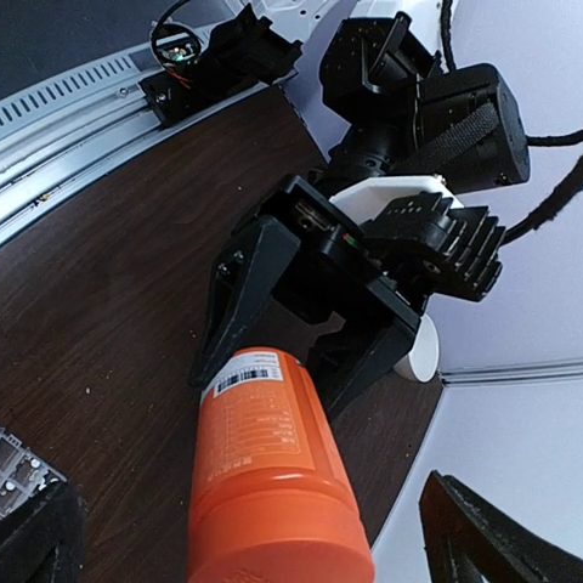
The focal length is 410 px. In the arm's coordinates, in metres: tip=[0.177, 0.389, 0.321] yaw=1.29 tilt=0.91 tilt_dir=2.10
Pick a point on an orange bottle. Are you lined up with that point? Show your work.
Orange bottle: at (273, 513)
Spot straight below the gripper: (252, 508)
Error right in the image ≈ 0.001 m
Error up in the image ≈ -0.001 m
Image right, in the arm's axes = (cos(yaw), sin(yaw)) = (cos(1.29), sin(1.29)) = (0.277, 0.961)
Image up, in the arm's axes = (-sin(yaw), cos(yaw)) = (-0.961, 0.277)
Move = error right × image right + error up × image up = 0.001 × (0.277, 0.961) + (-0.001) × (-0.961, 0.277) = (0.001, 0.001) m
Goal = tip + move = (0.177, 0.389) + (0.001, 0.001) = (0.178, 0.390) m
Length of the move = √(0.001² + 0.001²) = 0.001 m
Lined up (within 0.02 m)? 0.001 < 0.02, so yes
